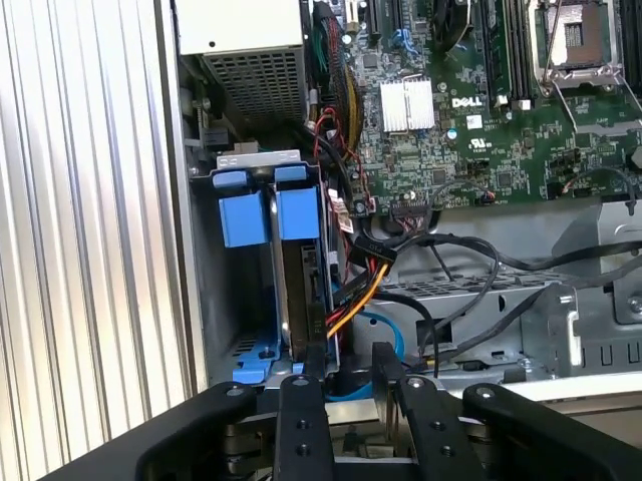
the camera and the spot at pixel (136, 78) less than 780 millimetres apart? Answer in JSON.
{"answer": true}

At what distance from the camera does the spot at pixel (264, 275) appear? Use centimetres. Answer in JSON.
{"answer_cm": 36.3}

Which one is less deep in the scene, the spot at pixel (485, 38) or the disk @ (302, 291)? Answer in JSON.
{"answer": "disk @ (302, 291)"}

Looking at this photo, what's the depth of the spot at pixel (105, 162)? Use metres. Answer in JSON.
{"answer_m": 0.369}

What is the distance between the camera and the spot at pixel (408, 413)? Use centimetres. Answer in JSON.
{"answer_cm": 9.9}

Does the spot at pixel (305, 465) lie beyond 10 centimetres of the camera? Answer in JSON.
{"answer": false}

